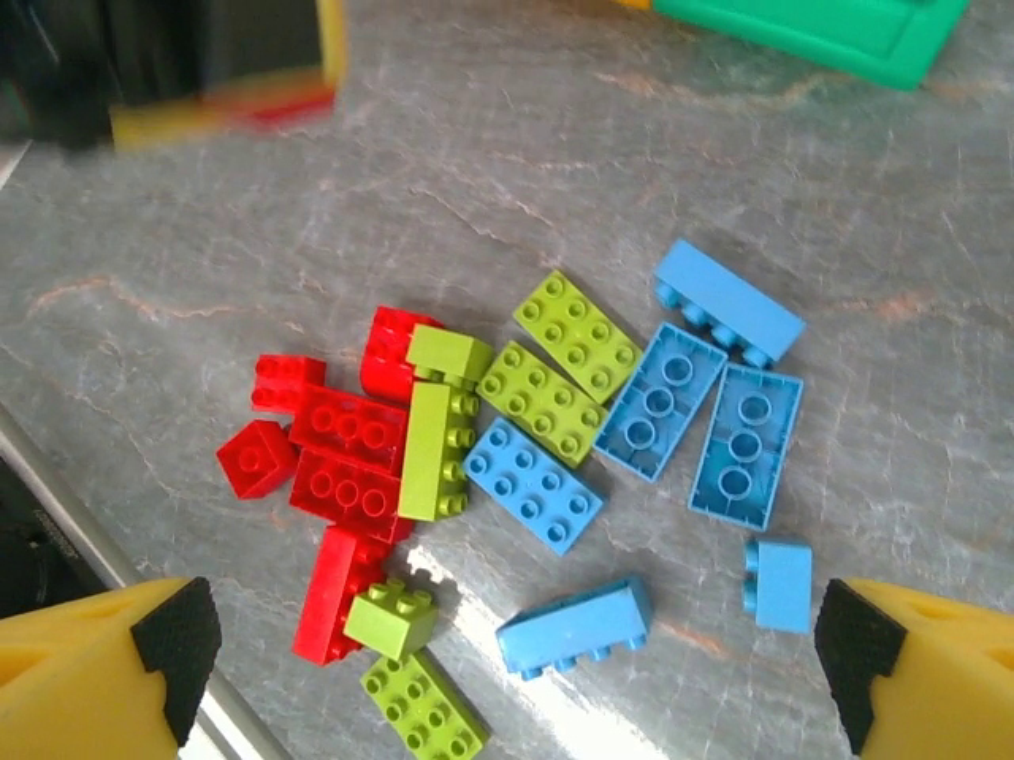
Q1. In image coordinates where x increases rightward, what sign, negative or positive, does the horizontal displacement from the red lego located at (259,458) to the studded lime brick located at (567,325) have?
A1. positive

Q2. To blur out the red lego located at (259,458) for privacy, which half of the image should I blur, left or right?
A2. left

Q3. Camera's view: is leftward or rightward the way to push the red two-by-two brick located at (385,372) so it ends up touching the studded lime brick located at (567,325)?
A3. rightward

